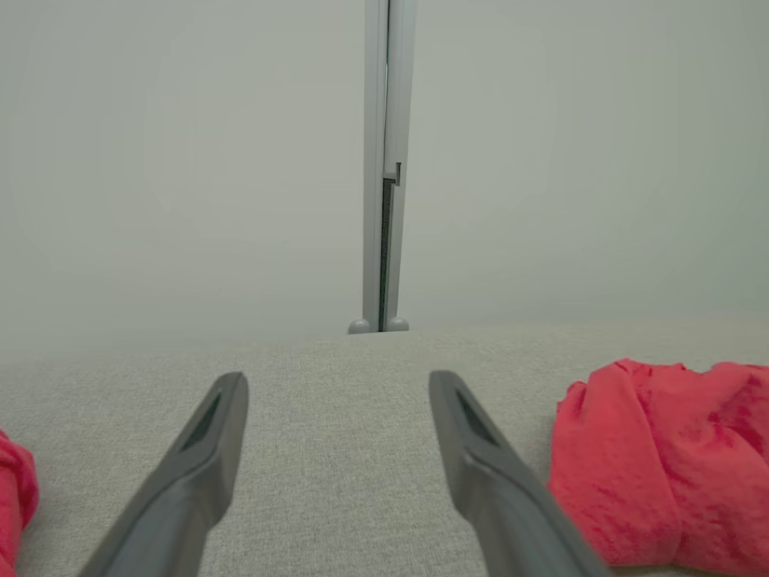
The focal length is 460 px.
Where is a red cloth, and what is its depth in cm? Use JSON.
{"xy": [707, 473], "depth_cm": 20.1}
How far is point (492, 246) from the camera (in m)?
0.794
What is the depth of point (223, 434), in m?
0.085
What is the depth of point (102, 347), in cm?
76.4
